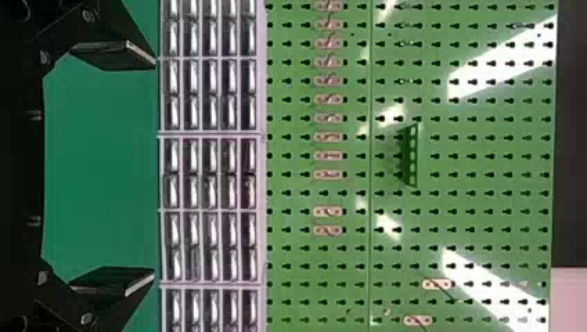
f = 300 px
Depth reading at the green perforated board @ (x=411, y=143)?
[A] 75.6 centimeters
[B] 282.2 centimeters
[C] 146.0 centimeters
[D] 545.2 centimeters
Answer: [A]
